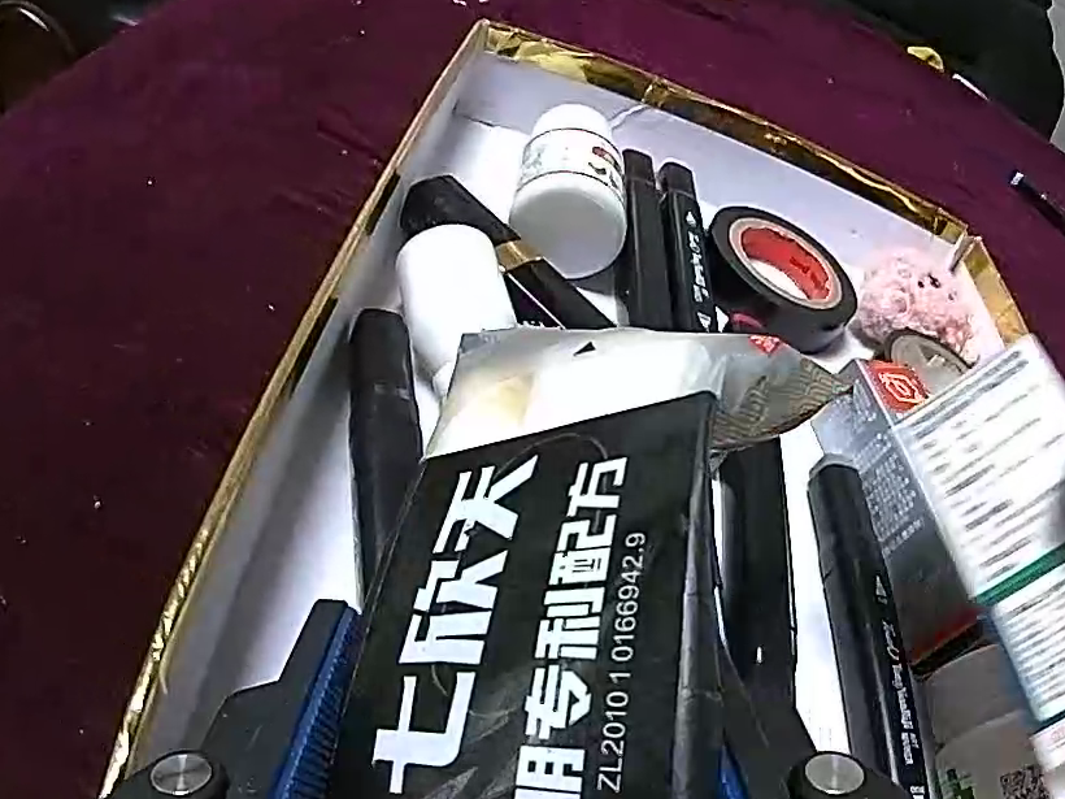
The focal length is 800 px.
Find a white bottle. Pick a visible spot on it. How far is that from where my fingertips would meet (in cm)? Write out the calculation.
Where the fingertips would meet: at (501, 630), depth ≈ 13.1 cm
White bottle: at (566, 213), depth ≈ 21.8 cm
Ahead = object depth - fingertip depth = 21.8 - 13.1 = 8.7 cm
Right of the fingertips ≈ 1.8 cm
Down from the fingertips ≈ -9.3 cm
Total distance = √(ahead² + right² + down²) = √(8.7² + 1.8² + (-9.3)²) = 12.9 cm
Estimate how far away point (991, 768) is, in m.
0.14
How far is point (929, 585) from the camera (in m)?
0.17
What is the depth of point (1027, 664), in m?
0.11
